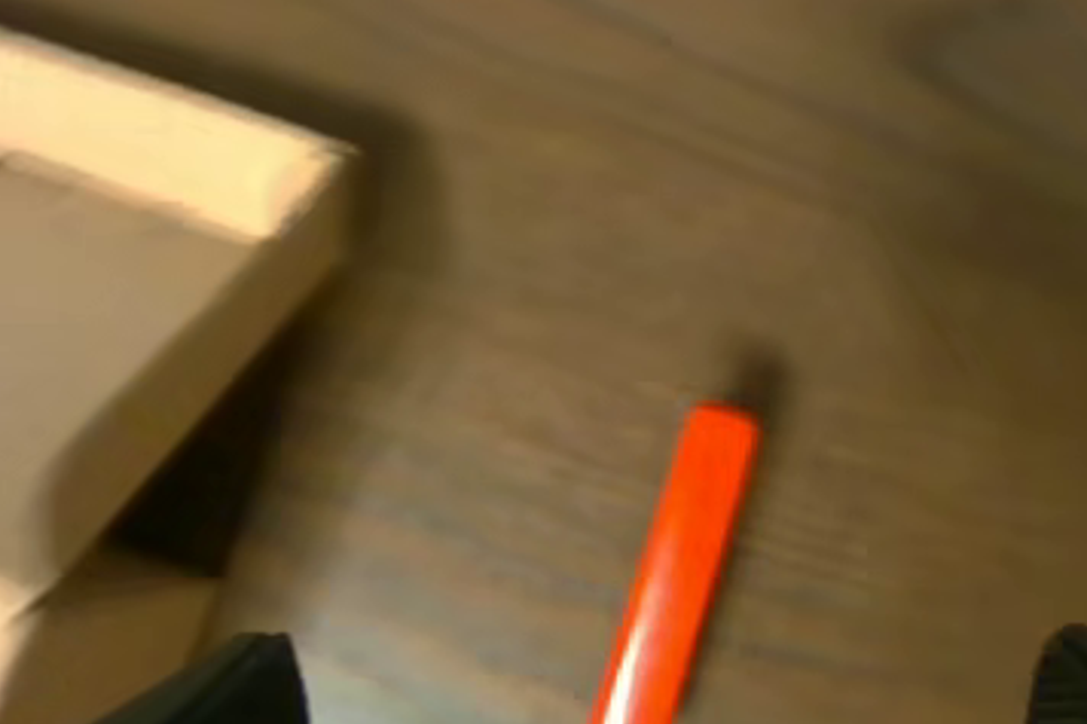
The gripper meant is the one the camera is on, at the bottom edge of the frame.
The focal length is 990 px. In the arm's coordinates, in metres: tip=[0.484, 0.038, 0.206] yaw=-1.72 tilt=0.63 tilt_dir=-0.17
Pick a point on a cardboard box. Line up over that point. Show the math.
Cardboard box: at (16, 236)
Going straight down, the gripper lands at: (652, 604)
Offset right in the image ≈ -0.185 m
Offset up in the image ≈ 0.101 m
Image right, in the arm's axes = (cos(yaw), sin(yaw)) = (cos(-1.72), sin(-1.72)) = (-0.149, -0.989)
Image up, in the arm's axes = (-sin(yaw), cos(yaw)) = (0.989, -0.149)
Move = offset right · image right + offset up · image up = -0.185 · (-0.149, -0.989) + 0.101 · (0.989, -0.149) = (0.127, 0.168) m
Target = tip + move = (0.484, 0.038) + (0.127, 0.168) = (0.611, 0.206) m
Length of the move = √(0.127² + 0.168²) = 0.211 m
Lined up before the move (within 0.02 m)? 0.211 ≥ 0.02, so no
